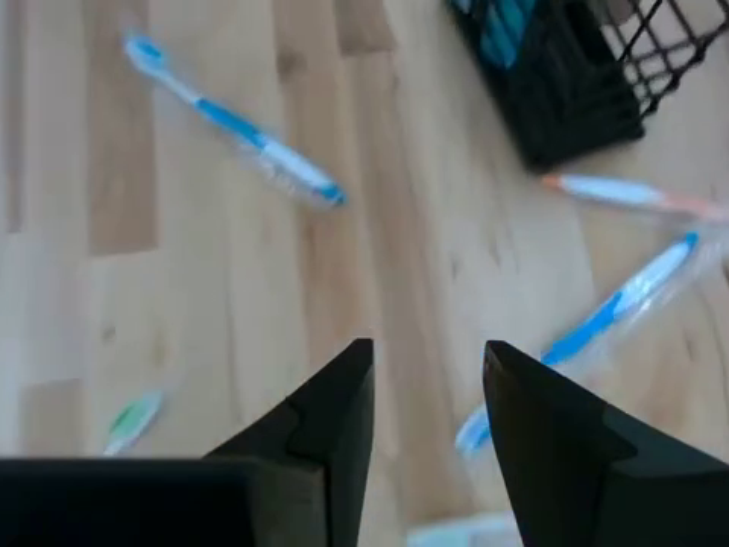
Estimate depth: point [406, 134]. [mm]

318 mm

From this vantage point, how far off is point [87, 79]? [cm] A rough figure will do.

35 cm

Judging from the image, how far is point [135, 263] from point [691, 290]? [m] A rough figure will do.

0.34 m

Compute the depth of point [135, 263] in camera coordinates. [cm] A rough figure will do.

31 cm

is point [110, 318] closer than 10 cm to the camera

no

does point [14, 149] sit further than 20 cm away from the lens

yes

